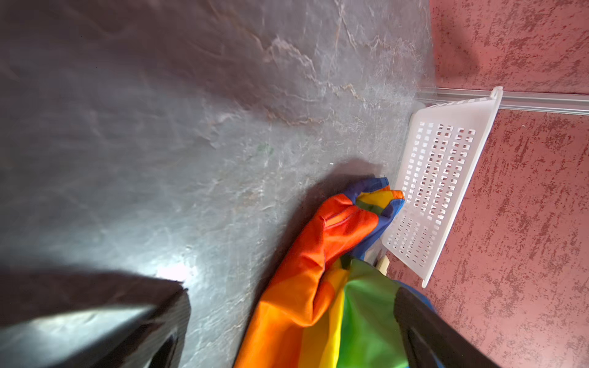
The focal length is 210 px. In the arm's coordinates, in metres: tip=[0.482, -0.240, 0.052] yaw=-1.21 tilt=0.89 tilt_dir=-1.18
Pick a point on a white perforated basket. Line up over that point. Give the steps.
White perforated basket: pixel (451, 128)
Spot straight below the gripper: (236, 259)
Error right in the picture ≈ 0.357 m
Error up in the picture ≈ 0.020 m
Picture right, in the arm's axes = (cos(yaw), sin(yaw)) = (cos(-1.21), sin(-1.21)) = (0.353, -0.936)
Picture up, in the arm's axes = (-sin(yaw), cos(yaw)) = (0.936, 0.353)
Move = error right * picture right + error up * picture up = 0.357 * (0.353, -0.936) + 0.020 * (0.936, 0.353) = (0.145, -0.327) m
Target = tip + move = (0.482, -0.240) + (0.145, -0.327) = (0.627, -0.567) m
Distance to move = sqrt(0.145^2 + (-0.327)^2) = 0.358 m
Lined up before the move (within 0.02 m)? 0.358 >= 0.02, so no
